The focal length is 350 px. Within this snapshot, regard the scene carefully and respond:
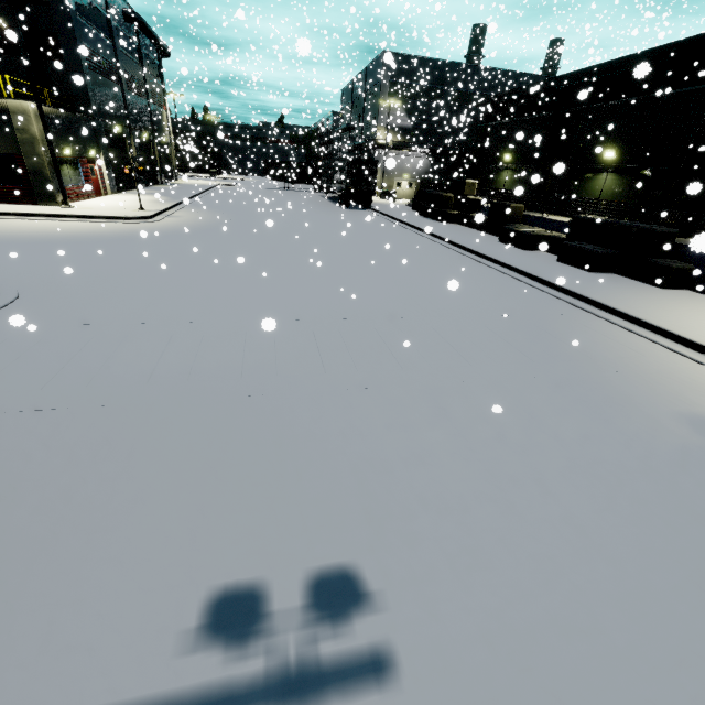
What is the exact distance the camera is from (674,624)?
2.92 metres

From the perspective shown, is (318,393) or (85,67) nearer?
(318,393)

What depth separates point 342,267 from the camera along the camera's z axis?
12.9m

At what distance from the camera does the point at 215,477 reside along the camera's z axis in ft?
13.0

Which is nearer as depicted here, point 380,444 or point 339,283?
point 380,444

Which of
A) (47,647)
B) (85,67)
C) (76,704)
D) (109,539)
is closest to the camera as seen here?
(76,704)

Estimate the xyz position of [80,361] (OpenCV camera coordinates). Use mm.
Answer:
(-4562, 157, 5922)

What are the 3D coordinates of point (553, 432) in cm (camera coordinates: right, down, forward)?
(290, 115, 508)

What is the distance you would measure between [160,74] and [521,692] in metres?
58.5

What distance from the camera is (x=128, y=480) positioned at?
3834 mm

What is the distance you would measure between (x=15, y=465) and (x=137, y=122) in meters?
41.2

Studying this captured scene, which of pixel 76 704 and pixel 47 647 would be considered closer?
pixel 76 704

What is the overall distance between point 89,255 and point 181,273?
4.02 meters

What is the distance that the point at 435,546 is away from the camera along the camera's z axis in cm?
338

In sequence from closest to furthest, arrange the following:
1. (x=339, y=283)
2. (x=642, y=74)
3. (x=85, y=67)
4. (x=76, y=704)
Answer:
(x=76, y=704) < (x=642, y=74) < (x=339, y=283) < (x=85, y=67)

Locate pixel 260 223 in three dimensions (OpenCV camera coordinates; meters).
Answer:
(-5.47, -7.69, 20.95)

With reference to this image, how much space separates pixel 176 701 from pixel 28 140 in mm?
26115

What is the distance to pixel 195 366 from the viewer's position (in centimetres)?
603

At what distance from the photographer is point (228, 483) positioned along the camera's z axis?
3.89 metres

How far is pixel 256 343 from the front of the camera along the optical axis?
6.98 metres

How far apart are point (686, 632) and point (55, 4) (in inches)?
1451

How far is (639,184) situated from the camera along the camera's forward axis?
12.8 m

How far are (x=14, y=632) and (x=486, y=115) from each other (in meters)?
48.0
